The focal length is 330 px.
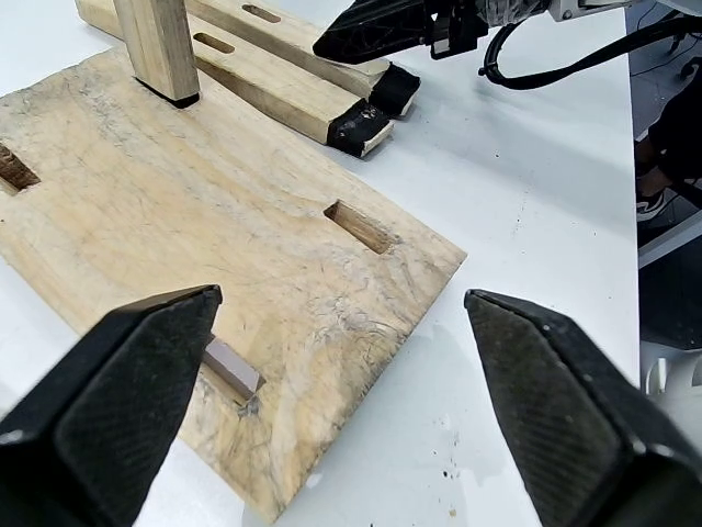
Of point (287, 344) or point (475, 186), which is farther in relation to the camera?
point (475, 186)

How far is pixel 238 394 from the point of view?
119 millimetres

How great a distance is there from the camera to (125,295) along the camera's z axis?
0.130 metres

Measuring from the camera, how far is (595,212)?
0.226 m

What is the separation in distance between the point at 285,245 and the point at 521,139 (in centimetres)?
20.5

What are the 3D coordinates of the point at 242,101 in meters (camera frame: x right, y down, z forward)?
(-0.062, -0.104, 0.193)

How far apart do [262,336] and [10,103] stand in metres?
0.184

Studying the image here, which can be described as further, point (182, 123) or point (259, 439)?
point (182, 123)

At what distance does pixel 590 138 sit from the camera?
260 millimetres

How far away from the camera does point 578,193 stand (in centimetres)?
23.2

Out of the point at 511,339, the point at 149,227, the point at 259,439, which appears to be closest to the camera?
the point at 511,339

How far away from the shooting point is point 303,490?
0.127m

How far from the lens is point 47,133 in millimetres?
161

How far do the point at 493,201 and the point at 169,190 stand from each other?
188 millimetres

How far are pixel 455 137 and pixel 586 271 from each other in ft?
0.411

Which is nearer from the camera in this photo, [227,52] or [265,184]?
[265,184]

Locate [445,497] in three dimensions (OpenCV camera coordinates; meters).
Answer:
(0.038, 0.087, 0.134)

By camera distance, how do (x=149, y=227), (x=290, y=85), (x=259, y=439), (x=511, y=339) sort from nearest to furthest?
(x=511, y=339), (x=259, y=439), (x=149, y=227), (x=290, y=85)

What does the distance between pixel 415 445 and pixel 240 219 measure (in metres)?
0.127

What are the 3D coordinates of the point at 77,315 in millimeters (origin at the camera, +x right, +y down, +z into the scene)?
(-103, 13, 125)

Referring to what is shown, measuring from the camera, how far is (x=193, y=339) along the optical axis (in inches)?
3.32

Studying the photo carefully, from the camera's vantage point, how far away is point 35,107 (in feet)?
0.550

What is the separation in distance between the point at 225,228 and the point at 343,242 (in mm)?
55
